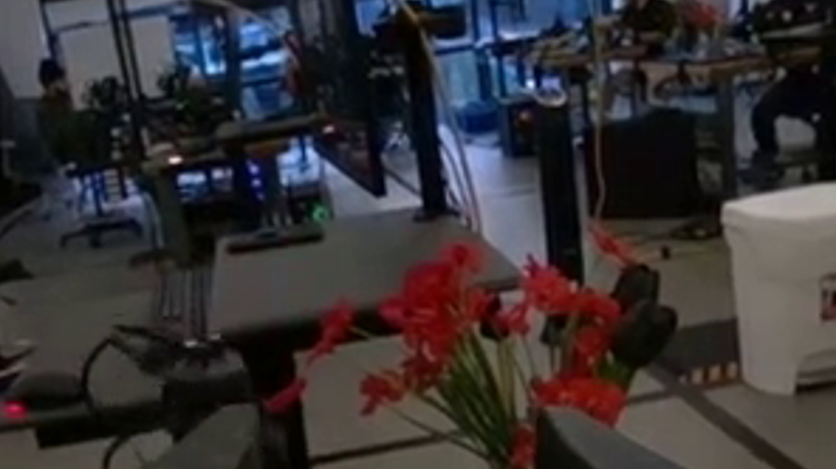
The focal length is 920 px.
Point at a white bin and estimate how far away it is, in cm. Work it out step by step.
Pixel: (803, 230)
Opposite edges: (799, 189), (823, 383)
Size in pixels = √((823 − 799)² + (383 − 189)²) = 195 px
True size ≈ 64.1 cm
Distance from the camera = focal length × true size ÷ size in pixels = 920 × 64.1 ÷ 195 = 302.4 cm
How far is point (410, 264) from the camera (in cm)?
142.7
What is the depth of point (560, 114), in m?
3.425
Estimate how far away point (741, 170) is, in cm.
514.6
